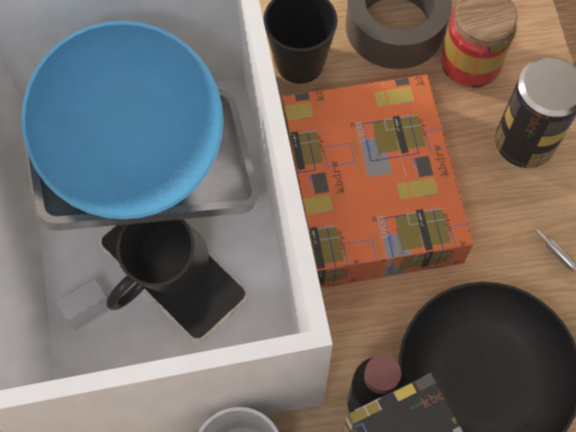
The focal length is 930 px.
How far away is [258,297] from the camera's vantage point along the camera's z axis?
92.5cm

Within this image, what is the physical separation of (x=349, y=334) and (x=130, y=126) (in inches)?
11.43

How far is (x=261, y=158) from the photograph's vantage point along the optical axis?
95.8 centimetres

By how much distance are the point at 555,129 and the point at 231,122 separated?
0.316m

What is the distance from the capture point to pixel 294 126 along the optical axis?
37.04 inches

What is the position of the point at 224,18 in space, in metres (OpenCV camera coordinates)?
(-0.063, -0.194, 0.915)

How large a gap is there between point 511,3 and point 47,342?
57.2 centimetres

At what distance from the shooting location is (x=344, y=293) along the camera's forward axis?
3.048 feet

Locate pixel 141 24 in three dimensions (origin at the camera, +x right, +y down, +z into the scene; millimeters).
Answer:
(-125, -164, 803)

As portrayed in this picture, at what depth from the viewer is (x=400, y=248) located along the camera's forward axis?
889mm

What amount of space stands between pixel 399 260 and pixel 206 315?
196 millimetres

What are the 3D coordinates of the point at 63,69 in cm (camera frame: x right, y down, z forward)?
(-19.7, -12.9, 82.4)

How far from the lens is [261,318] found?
0.916 m

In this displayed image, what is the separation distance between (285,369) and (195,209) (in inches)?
7.44

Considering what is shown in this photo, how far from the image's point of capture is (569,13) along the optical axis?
6.992 ft

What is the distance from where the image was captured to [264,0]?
1065 mm

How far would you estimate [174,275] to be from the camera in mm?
916

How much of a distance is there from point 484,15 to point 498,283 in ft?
0.899
